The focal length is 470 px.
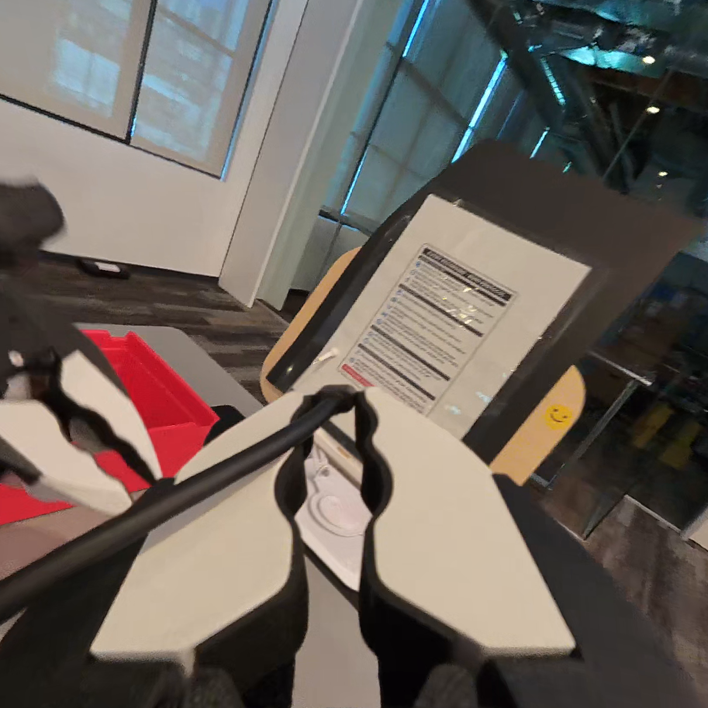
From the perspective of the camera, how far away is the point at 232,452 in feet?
0.33

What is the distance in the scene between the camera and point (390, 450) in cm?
10.1

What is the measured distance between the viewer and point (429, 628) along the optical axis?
0.203 ft

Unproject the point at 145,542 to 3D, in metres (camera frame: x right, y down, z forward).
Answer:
(-0.037, 0.033, 0.077)

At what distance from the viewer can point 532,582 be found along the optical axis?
0.07 meters

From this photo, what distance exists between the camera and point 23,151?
255.7 cm

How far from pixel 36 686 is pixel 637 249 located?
0.60m

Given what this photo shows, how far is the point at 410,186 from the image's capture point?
533.7cm

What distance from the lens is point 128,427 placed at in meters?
0.28

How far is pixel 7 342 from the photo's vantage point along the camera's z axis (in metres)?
0.24

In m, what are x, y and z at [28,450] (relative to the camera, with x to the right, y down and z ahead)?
(-0.167, 0.051, 0.228)

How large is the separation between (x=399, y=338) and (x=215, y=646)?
50.0cm

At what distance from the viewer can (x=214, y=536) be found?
76 mm

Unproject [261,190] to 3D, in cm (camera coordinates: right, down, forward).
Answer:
(-70.2, -113.9, 362.8)
